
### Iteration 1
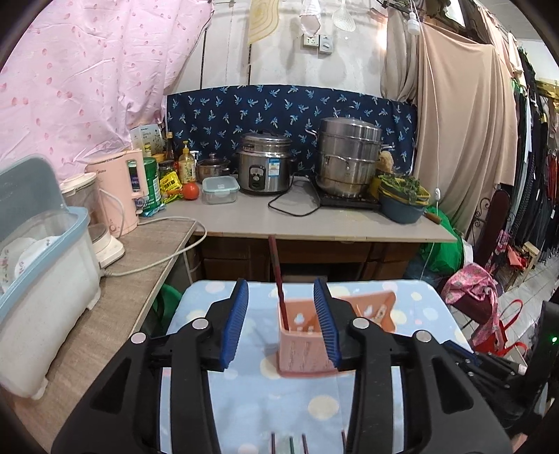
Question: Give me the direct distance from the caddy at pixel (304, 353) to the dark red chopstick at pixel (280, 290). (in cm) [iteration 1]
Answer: 10.1


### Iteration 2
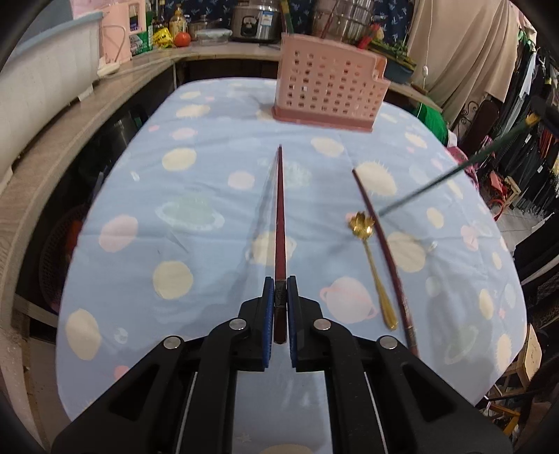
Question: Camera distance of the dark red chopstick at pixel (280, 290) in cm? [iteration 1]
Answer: 28.2

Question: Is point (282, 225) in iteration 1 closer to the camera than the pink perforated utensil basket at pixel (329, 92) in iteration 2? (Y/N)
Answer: N

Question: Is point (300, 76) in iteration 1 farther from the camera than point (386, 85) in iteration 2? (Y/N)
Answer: Y

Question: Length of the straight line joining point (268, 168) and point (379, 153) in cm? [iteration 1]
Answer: 47.2

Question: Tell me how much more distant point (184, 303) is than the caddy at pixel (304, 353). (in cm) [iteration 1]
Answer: 17.4

